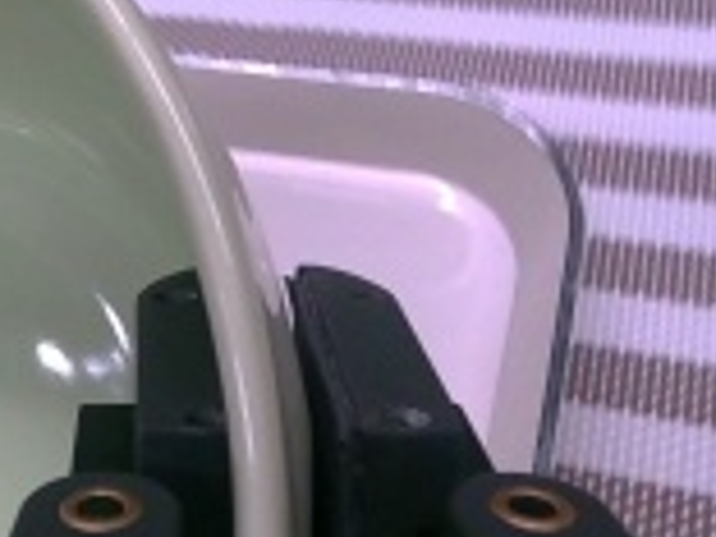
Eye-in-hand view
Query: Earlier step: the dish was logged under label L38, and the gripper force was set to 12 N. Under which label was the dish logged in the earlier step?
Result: The dish was logged under label L38.
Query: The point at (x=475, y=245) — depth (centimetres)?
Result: 18.5
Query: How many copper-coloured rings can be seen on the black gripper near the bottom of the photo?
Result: Two copper-coloured rings can be seen on the gripper.
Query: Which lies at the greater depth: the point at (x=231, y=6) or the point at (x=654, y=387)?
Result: point at (x=231, y=6)
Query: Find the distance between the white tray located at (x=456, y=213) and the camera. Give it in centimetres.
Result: 18.9
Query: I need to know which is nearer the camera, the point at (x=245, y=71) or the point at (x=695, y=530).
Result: point at (x=695, y=530)
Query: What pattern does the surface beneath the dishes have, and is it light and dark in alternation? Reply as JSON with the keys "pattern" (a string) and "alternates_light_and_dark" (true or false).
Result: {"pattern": "stripes", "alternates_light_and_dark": true}
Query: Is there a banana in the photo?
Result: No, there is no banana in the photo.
